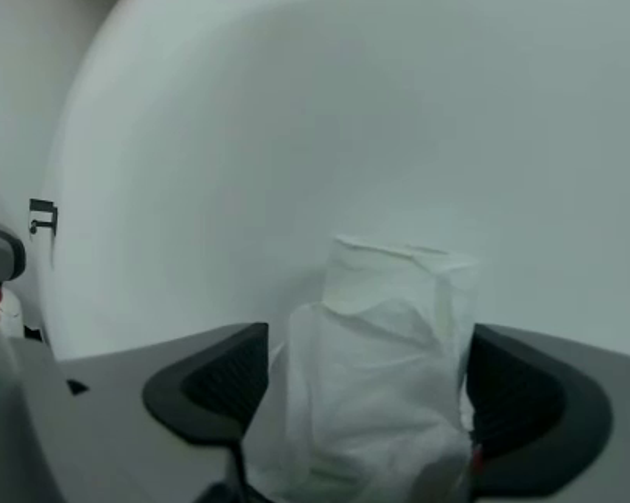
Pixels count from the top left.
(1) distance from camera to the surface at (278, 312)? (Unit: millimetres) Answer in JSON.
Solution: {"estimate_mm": 163}
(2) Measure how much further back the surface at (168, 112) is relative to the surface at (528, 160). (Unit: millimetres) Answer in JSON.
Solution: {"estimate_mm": 150}
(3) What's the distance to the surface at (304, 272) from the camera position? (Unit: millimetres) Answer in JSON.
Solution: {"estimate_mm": 152}
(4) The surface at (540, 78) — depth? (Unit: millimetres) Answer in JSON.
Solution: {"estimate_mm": 74}
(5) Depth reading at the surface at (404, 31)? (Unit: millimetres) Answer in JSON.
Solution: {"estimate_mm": 111}
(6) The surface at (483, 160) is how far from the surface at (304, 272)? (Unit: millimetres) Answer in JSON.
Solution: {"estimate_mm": 126}
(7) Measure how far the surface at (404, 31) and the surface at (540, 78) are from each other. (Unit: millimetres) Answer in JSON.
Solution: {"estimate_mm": 98}
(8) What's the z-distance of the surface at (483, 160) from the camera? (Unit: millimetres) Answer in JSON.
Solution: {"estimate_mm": 98}
